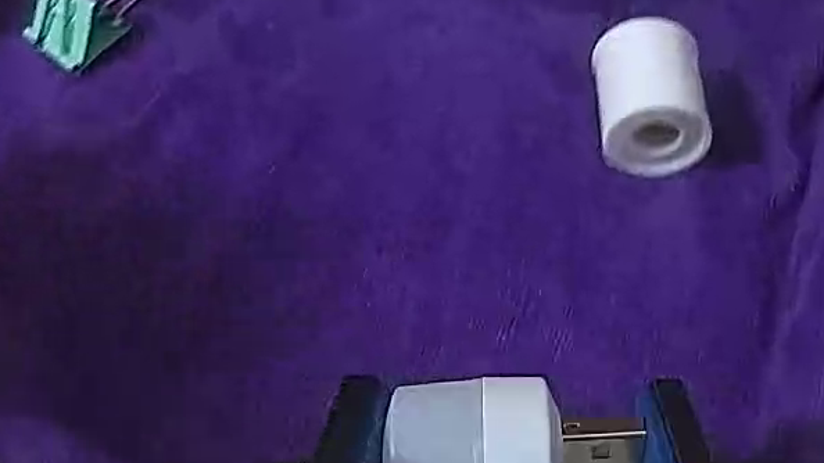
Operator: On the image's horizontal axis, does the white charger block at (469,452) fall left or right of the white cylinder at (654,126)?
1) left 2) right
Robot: 1
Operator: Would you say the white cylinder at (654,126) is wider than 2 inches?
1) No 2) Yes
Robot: 1
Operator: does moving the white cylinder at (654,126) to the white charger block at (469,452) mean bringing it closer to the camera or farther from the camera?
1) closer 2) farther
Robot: 1
